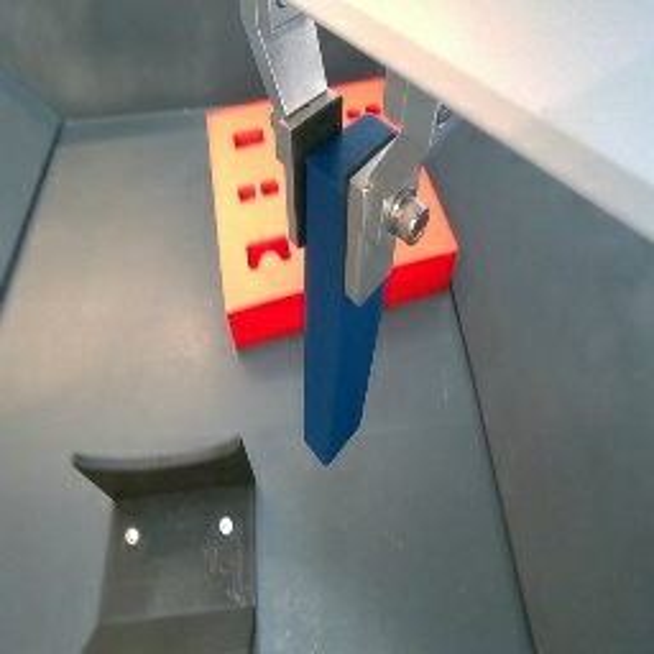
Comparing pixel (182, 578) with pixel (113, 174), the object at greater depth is pixel (113, 174).
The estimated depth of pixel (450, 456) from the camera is 35.6 cm.
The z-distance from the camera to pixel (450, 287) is 43.2 cm.
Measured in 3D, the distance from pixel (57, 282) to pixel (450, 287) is 43.6 cm.
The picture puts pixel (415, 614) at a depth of 30.4 cm.
